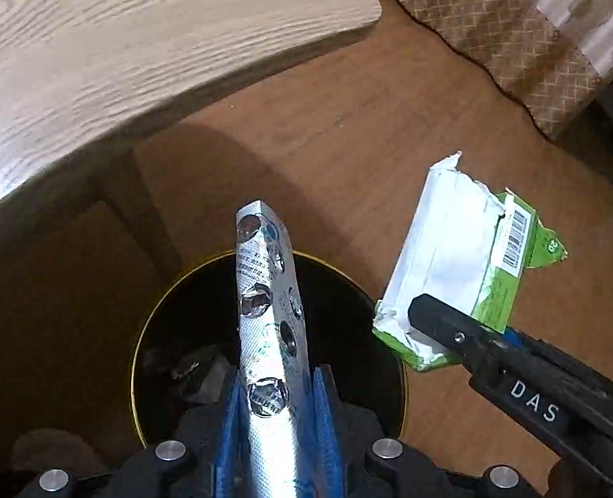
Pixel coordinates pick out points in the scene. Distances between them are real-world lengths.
pixel [38, 417] → pixel [562, 447] length: 582 mm
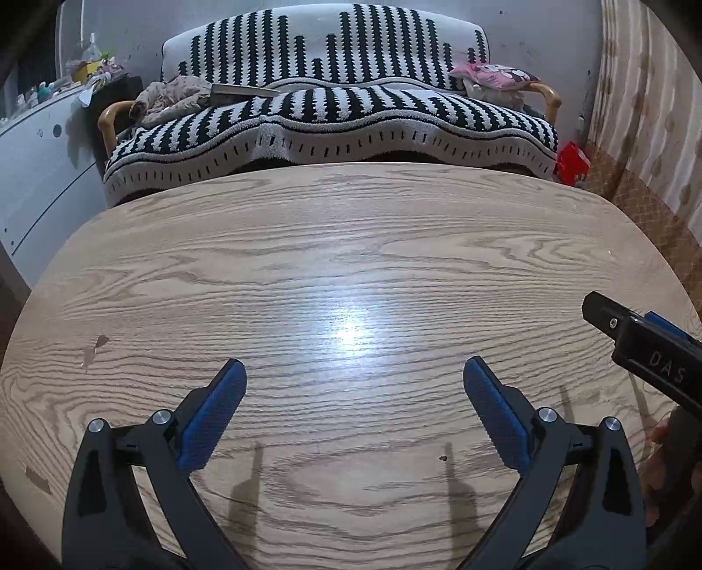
pixel [291, 270] → pixel [550, 325] length: 224 mm
